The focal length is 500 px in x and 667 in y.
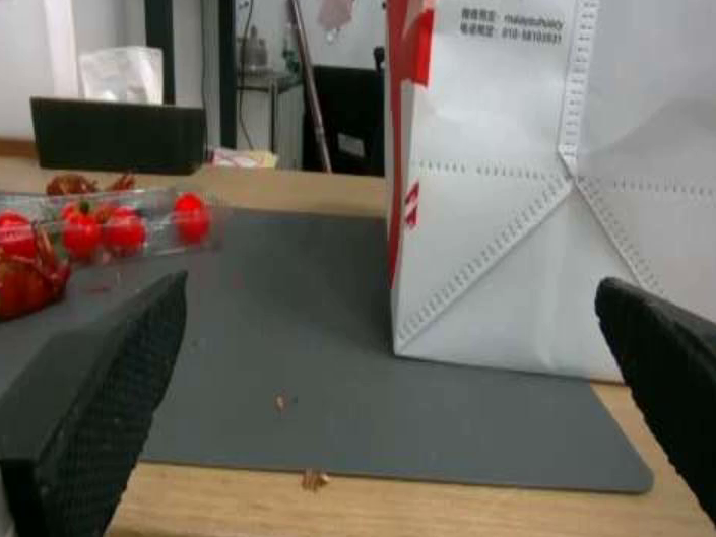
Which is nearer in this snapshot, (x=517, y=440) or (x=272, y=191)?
(x=517, y=440)

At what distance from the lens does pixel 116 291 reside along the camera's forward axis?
37.4 cm

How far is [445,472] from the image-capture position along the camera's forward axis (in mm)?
231

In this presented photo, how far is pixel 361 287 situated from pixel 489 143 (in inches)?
6.54

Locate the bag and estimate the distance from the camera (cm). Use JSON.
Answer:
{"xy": [570, 154], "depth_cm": 28.1}

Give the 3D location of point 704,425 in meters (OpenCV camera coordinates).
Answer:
(0.061, 0.021, 0.086)

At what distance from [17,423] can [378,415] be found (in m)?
0.207

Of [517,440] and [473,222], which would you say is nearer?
[517,440]

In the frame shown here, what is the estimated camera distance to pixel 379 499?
0.214 meters

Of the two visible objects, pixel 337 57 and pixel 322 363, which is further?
pixel 337 57

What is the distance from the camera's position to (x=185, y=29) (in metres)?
1.085

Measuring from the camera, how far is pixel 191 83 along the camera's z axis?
1.134 metres

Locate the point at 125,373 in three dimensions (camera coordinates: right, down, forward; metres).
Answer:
(-0.043, 0.015, 0.090)

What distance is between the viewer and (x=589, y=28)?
0.265 meters

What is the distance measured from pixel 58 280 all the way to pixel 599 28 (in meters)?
0.370

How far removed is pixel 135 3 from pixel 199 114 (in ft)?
1.171

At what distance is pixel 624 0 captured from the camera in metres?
0.260

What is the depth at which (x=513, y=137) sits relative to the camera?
28.0cm
